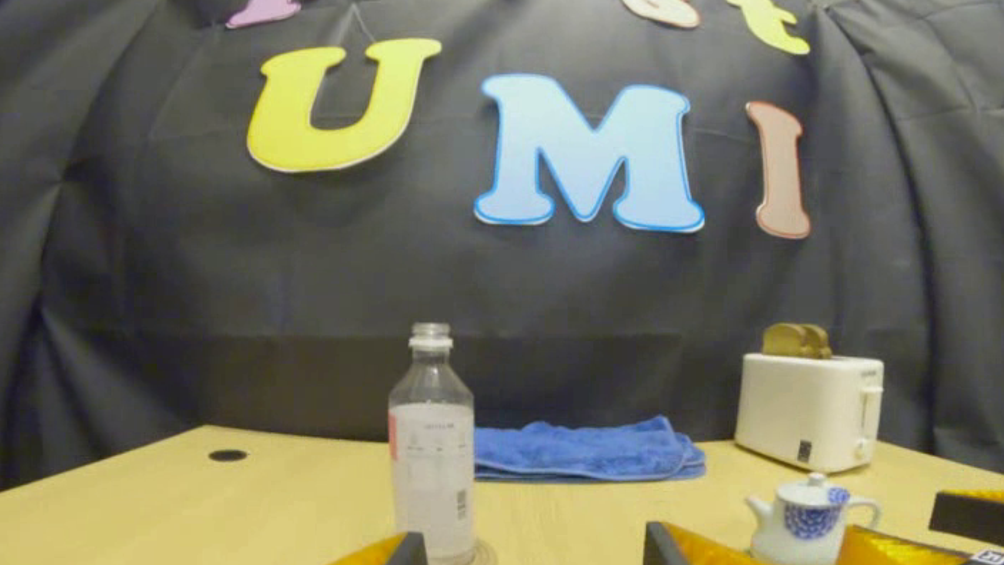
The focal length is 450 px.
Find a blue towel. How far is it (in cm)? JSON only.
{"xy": [544, 452], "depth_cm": 58.0}
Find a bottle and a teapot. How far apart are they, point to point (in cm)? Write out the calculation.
Bottle: at (429, 398), depth ≈ 31.6 cm
Teapot: at (797, 538), depth ≈ 25.5 cm
Difference in the image plane ≈ 28.9 cm
Depth difference = 31.6 - 25.5 = 6.1 cm
Total distance = √(difference in the image plane² + depth difference²) = √(28.9² + 6.1²) = 29.5 cm
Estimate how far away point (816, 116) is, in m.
0.762
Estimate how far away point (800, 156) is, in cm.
75.3
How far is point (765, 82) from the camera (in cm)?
74.6
